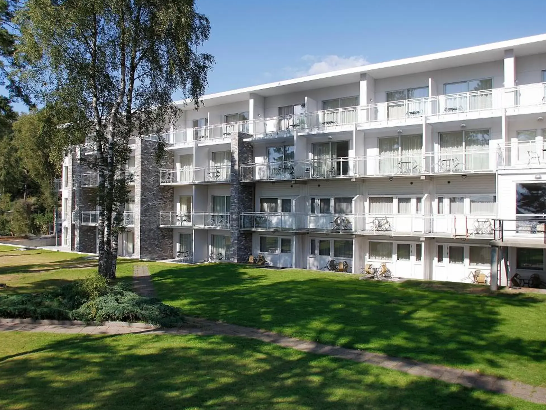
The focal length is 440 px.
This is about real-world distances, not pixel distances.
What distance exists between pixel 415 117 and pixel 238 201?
10.5 meters

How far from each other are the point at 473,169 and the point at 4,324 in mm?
19496

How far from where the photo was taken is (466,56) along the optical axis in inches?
827

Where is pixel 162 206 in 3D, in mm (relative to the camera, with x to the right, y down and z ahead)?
(-7847, 99, 30501)

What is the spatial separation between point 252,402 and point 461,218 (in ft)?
54.4

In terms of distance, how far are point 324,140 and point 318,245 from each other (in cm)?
585

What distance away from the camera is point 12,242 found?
41512 millimetres

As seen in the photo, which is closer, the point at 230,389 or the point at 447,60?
the point at 230,389

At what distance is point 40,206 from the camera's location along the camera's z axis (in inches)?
2081

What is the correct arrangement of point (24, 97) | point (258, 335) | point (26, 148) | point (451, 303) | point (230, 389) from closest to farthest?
point (230, 389)
point (258, 335)
point (451, 303)
point (24, 97)
point (26, 148)

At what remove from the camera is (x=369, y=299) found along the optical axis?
15.0 m

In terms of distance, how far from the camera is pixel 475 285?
1932 centimetres

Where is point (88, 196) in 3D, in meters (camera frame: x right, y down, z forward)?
(-14.67, -0.69, 33.61)

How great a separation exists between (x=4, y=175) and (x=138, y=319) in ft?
152

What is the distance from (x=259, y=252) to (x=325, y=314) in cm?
1459

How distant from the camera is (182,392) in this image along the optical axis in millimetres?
6828

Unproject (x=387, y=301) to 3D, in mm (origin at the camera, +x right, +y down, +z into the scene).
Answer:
(3670, 3143, 15053)

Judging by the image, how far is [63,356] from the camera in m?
8.31

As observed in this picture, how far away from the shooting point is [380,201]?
23777 mm

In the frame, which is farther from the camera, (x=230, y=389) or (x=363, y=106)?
(x=363, y=106)

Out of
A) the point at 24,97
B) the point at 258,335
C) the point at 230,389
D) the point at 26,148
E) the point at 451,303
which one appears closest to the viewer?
the point at 230,389

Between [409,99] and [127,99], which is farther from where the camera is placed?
[409,99]

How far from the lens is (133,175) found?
2720 centimetres
